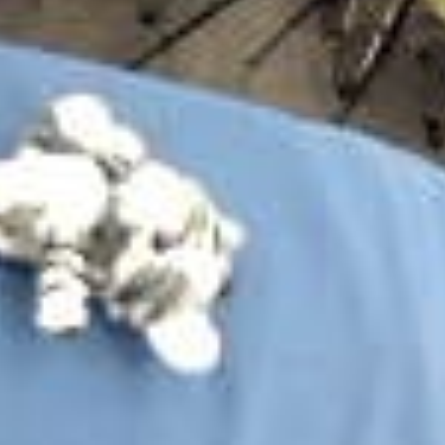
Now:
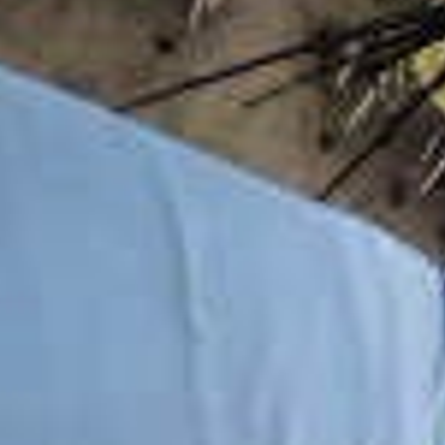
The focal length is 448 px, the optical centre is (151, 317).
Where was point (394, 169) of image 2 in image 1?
[424, 106]
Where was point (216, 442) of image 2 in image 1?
[136, 402]
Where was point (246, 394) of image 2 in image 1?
hidden
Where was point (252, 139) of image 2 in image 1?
[259, 97]
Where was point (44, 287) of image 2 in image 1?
out of view
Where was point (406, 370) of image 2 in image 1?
[429, 300]
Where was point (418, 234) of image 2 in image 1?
out of view
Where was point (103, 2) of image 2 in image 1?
out of view
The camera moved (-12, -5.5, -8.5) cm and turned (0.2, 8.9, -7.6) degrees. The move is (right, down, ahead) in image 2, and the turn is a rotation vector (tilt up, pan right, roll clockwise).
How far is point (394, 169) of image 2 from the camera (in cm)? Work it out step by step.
In image 1: (424, 106)
Lens distortion: too large to triangulate
Estimated depth ≈ 205.3 cm
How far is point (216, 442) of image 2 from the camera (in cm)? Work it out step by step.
In image 1: (136, 402)
Lens distortion: small
With the camera's turn undone = (136, 402) rotated by (-0.2, -8.9, 7.6) degrees = (54, 398)
Disparity in x = 54 − 216 = -162 px
Pixels from centre = 54 − 151 = -97 px
Depth = (focal length × move right − pixels from centre × move ahead) ÷ disparity = (448 × (-12) − (-97) × (-8.5)) ÷ (-162) = (-5376 − 824.5) ÷ (-162) = -6200.5 ÷ (-162) = 38.3 cm
